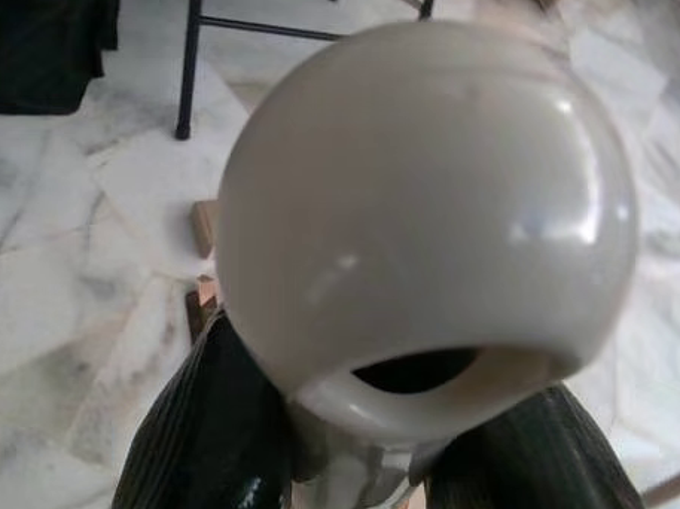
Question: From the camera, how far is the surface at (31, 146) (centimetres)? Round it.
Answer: 84 cm

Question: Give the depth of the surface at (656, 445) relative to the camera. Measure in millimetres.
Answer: 1097 mm

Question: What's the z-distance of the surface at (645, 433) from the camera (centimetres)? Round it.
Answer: 110 cm

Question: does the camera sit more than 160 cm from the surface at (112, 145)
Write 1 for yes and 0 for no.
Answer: 0

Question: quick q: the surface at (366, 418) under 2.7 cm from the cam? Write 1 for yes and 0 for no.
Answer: 0

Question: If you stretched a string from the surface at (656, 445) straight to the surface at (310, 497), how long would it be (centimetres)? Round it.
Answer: 120 cm

